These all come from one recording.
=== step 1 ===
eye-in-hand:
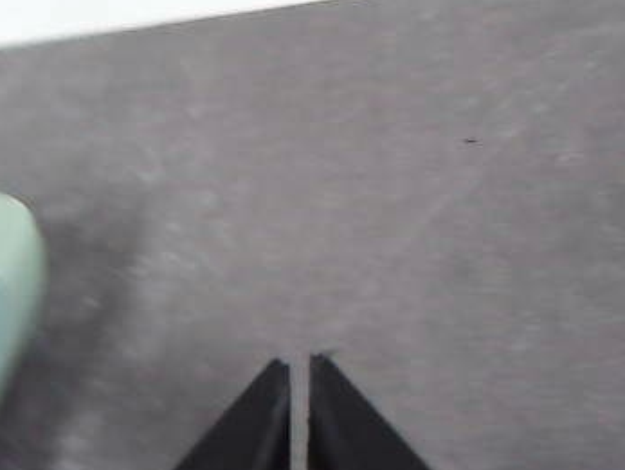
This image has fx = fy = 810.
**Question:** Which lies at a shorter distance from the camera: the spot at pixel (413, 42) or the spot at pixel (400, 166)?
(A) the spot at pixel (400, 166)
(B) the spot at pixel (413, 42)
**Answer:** A

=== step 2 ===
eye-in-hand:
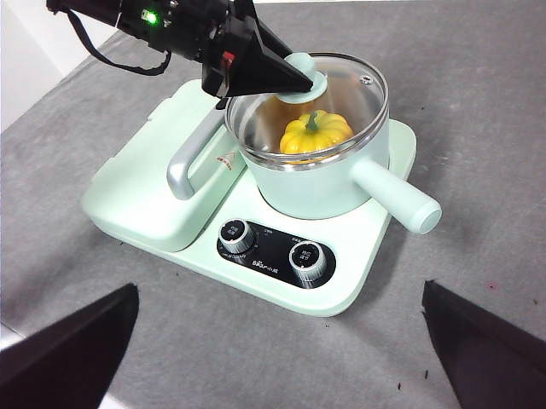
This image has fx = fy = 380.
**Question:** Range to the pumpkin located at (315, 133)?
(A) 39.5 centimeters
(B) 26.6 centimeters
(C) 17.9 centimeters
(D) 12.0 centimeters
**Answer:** A

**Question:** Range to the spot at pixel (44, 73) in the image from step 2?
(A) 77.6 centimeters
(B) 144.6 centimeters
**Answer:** B

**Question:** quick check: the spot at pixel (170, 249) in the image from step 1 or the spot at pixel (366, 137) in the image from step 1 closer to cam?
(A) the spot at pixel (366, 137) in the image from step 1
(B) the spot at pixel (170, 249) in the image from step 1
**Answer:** B

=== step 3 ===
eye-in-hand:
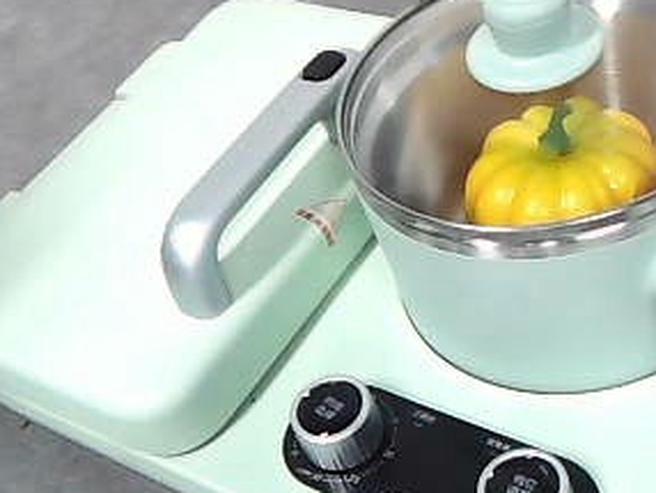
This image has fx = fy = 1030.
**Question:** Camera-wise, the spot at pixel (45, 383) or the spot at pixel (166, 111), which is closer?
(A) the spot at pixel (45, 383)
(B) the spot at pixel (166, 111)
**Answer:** A

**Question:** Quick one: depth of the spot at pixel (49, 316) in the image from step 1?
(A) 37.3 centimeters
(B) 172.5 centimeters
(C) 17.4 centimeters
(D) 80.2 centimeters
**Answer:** A

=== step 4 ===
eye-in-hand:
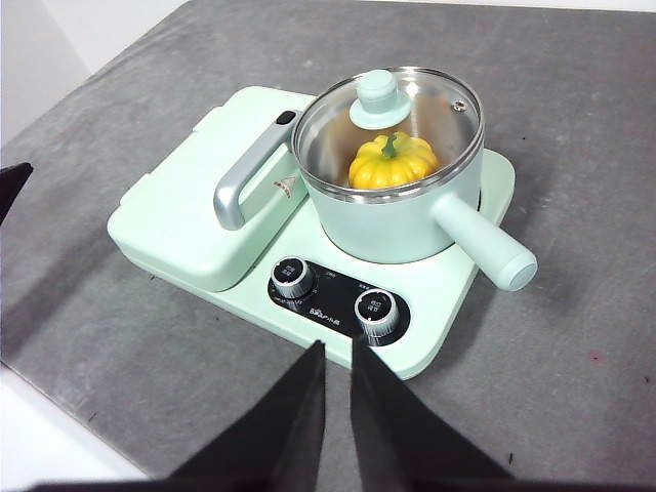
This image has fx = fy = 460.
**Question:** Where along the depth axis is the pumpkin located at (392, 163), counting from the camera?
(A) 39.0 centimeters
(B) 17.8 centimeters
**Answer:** A

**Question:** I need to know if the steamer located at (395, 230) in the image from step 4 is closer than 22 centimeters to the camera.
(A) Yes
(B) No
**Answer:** B

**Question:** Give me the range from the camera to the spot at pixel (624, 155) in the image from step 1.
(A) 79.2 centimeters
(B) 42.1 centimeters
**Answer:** B

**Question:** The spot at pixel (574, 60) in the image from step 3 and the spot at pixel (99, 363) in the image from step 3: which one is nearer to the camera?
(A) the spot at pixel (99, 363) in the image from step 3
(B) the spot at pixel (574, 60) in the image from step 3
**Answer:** B

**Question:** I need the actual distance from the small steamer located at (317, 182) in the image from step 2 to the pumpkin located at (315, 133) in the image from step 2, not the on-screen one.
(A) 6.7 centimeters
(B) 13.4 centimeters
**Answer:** A

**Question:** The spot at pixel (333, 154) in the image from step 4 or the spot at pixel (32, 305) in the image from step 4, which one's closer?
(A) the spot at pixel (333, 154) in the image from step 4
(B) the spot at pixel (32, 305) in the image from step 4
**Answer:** A

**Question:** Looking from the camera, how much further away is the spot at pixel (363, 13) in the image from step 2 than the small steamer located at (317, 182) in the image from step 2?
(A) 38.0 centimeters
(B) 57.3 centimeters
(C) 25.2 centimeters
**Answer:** A

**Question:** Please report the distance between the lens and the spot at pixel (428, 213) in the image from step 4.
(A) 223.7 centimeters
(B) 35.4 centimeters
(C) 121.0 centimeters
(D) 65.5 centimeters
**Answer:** B

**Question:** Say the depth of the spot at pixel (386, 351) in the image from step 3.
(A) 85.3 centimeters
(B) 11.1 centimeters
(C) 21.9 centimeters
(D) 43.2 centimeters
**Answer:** D

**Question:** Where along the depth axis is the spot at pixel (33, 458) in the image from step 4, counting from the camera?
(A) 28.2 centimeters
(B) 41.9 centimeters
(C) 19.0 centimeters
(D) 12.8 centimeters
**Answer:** B

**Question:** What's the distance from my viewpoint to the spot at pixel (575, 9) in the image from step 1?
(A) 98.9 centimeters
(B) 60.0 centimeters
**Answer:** B

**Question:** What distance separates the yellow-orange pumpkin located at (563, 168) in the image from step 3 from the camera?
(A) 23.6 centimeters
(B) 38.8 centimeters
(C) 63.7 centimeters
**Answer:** B

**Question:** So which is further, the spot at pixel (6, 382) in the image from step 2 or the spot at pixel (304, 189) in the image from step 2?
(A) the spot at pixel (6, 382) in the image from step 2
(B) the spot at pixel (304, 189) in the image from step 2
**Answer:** B

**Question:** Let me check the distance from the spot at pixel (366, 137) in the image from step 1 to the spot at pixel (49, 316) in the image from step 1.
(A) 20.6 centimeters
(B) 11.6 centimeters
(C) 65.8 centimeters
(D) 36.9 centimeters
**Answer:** A

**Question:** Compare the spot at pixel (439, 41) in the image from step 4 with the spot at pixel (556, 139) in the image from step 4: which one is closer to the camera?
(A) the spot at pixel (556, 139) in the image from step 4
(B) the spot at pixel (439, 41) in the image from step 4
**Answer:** A

